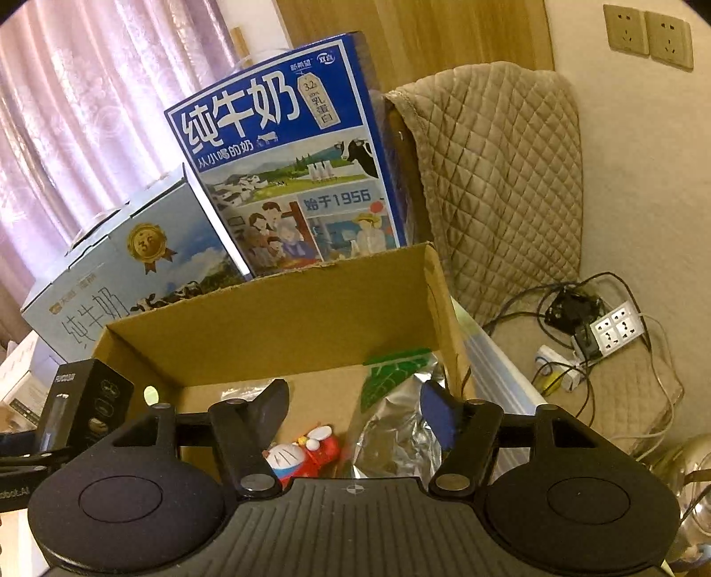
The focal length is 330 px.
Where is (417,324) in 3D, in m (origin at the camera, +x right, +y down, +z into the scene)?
(0.053, 0.015, 0.283)

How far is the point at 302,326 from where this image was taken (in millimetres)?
285

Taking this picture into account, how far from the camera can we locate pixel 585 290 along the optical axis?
26.13 inches

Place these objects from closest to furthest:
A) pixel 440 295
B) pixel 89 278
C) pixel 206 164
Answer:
pixel 440 295
pixel 89 278
pixel 206 164

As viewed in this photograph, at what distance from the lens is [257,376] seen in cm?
34.4

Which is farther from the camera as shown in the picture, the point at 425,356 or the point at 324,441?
the point at 425,356

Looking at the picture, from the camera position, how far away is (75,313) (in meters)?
0.291

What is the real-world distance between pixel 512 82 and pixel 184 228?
0.534 metres

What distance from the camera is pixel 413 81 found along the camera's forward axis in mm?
398

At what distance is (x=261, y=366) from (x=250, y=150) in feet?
0.758

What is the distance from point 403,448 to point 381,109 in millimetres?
344

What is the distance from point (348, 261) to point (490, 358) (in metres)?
0.167

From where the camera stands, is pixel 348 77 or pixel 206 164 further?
pixel 206 164

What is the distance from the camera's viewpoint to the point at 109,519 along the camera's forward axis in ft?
0.120

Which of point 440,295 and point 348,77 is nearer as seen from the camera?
point 440,295

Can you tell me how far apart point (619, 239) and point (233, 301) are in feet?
2.399

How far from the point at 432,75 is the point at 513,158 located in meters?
0.202

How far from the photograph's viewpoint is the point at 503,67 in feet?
1.296

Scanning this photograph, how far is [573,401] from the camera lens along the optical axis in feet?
1.702

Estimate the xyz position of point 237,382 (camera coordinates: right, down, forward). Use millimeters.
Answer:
(-132, 85, 352)

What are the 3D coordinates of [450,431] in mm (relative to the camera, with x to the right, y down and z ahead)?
(30, 39, 97)

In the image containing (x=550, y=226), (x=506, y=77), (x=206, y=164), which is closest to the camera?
(x=206, y=164)

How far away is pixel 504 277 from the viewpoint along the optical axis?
61.5 cm
